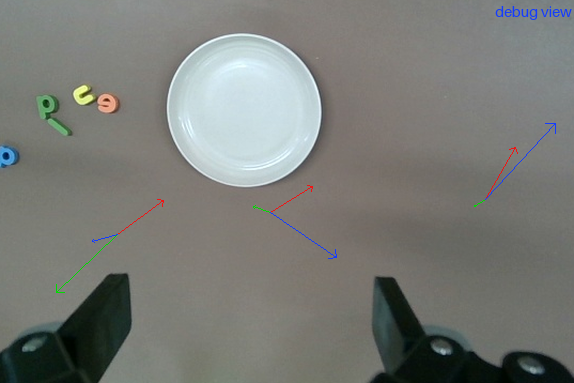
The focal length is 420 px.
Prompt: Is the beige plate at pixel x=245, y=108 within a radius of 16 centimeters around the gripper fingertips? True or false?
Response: false

